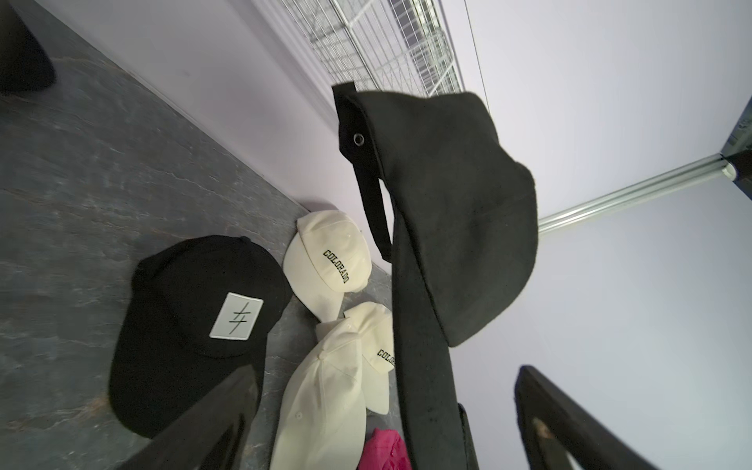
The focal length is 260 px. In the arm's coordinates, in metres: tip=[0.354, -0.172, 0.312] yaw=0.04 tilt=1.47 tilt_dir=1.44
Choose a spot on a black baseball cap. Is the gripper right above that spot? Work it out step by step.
Black baseball cap: at (212, 292)
Where the gripper would land: below the image
Error right in the image ≈ 0.024 m
Error up in the image ≈ 0.149 m
Image right, in the arm's axes = (cos(yaw), sin(yaw)) = (cos(0.04), sin(0.04)) = (0.999, 0.040)
Image up, in the arm's axes = (-sin(yaw), cos(yaw)) = (-0.040, 0.999)
Move = error right × image right + error up × image up = 0.024 × (0.999, 0.040) + 0.149 × (-0.040, 0.999) = (0.018, 0.150) m
Goal = tip + move = (0.354, -0.172) + (0.018, 0.150) = (0.372, -0.022) m
Length of the move = √(0.018² + 0.150²) = 0.151 m
Lined up (within 0.02 m)? 0.151 ≥ 0.02, so no
